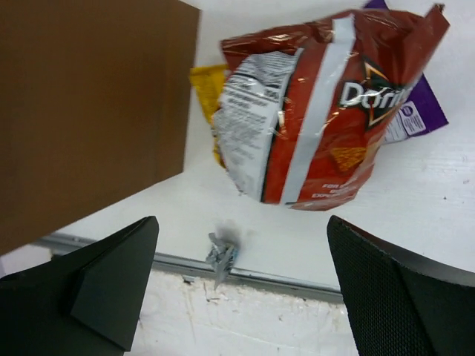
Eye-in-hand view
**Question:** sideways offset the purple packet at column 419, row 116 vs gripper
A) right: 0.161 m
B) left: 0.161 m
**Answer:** A

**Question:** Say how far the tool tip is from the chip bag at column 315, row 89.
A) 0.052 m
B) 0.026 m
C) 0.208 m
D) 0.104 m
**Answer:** D

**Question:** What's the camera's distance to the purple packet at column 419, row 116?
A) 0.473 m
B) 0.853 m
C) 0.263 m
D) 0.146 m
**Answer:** C

